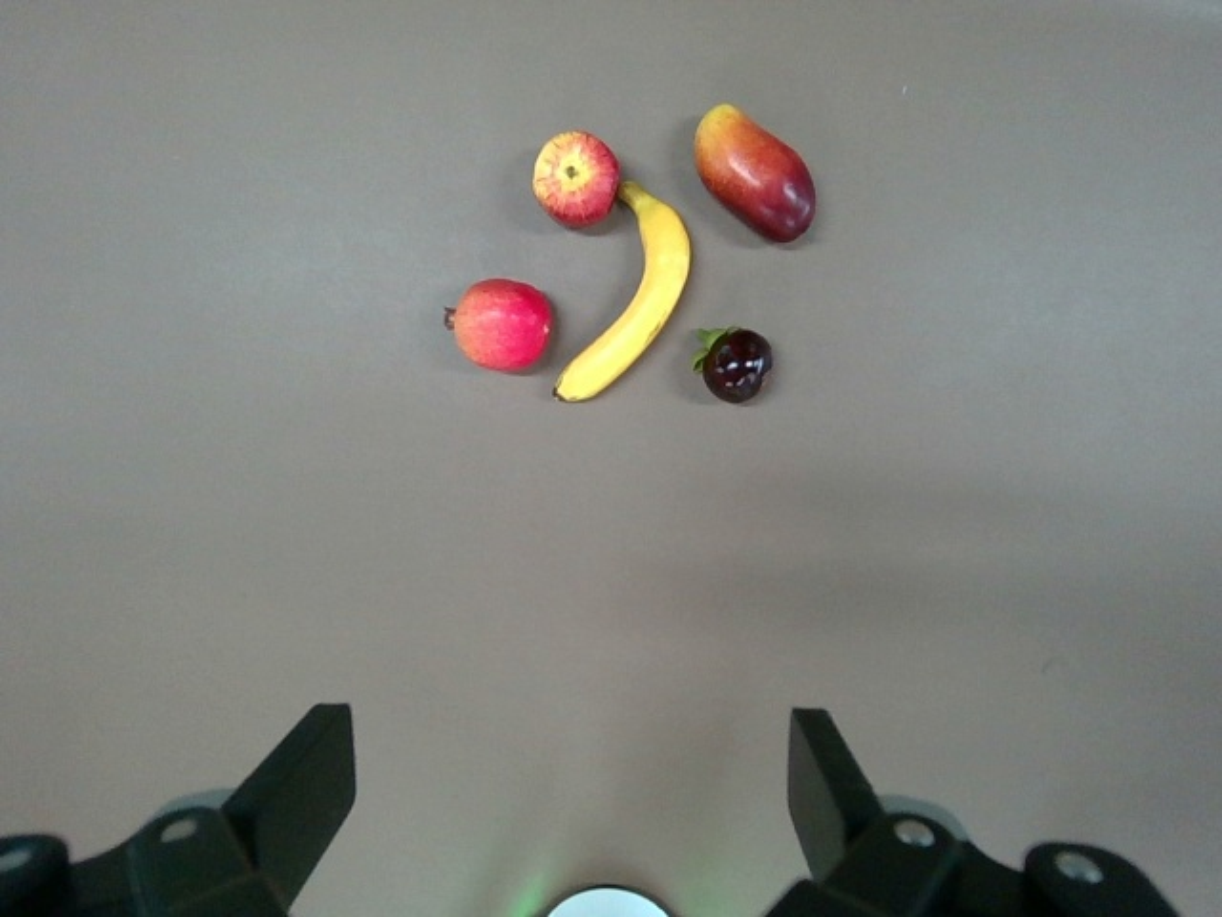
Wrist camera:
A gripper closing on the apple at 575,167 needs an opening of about 0.067 metres.
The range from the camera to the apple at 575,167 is 0.570 metres.
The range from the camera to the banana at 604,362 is 0.616 metres.
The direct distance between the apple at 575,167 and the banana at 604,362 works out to 0.153 metres.
